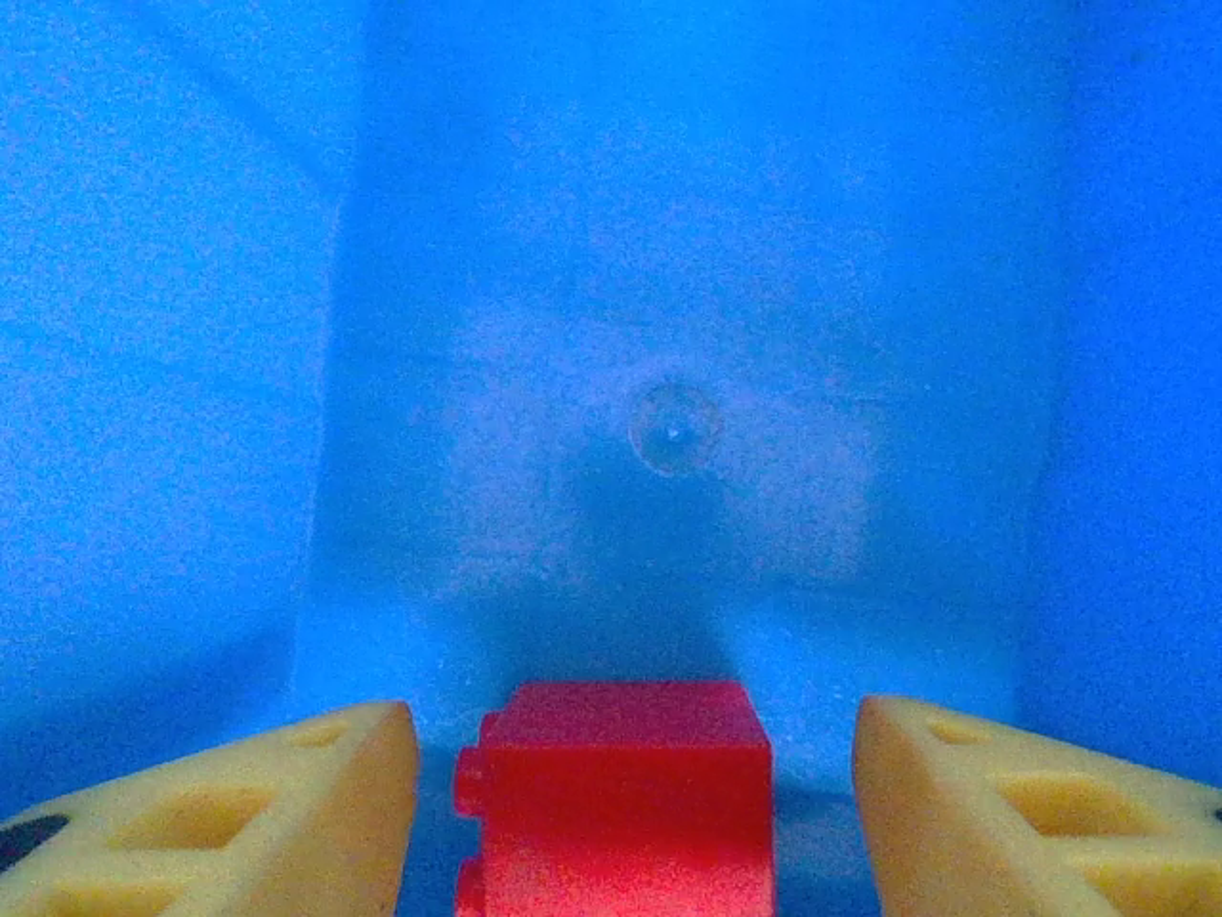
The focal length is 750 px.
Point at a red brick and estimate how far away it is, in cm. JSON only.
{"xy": [615, 793], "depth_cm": 9.6}
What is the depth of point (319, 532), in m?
0.13
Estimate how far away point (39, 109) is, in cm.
7.1
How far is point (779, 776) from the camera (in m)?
0.13
